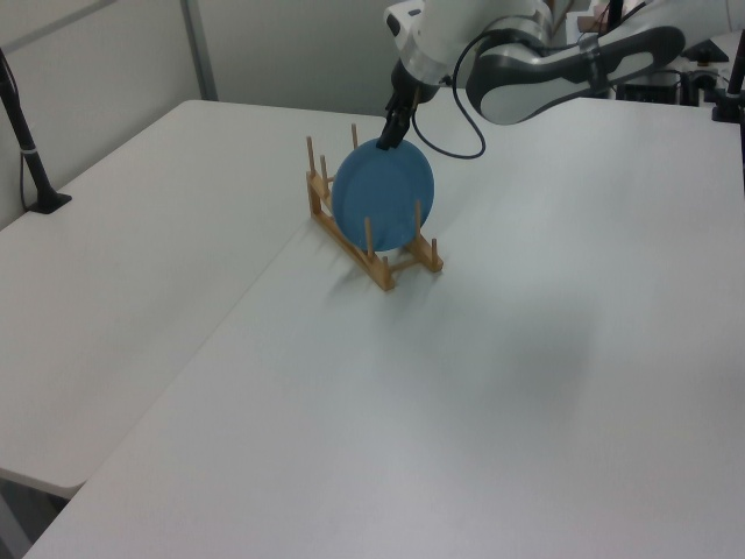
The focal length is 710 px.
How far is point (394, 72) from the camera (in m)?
1.06
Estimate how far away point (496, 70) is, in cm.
87.9
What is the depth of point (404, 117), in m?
1.07
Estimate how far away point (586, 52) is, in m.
0.84
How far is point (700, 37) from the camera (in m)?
0.83
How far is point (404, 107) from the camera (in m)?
1.08
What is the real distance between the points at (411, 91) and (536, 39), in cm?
20.6
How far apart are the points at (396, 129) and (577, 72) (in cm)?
30.8
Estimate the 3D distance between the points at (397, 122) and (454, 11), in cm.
21.2
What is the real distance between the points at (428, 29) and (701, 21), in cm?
33.0
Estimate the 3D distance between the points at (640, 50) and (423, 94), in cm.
32.5
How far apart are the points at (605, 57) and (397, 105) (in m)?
0.34
